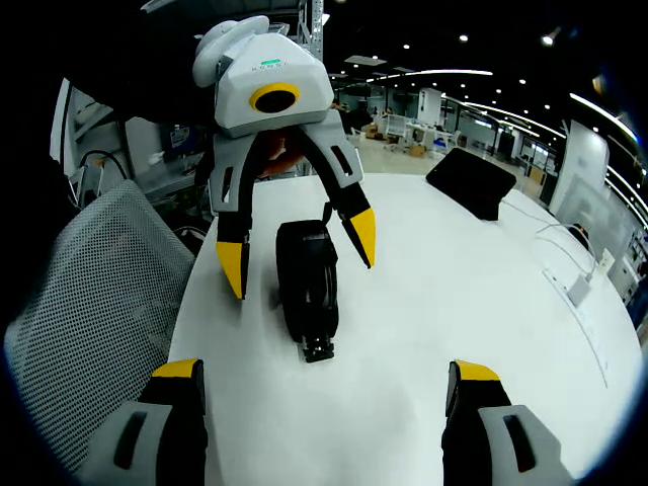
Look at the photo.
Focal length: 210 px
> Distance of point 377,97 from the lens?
The camera is 437.8 cm from point 377,97.
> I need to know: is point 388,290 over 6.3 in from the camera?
yes
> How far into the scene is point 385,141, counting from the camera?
Depth: 410.7 cm.
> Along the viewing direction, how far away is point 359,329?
The depth is 18.6 cm.
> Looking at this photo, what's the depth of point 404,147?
381.3 cm or so.
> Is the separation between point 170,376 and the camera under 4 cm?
no
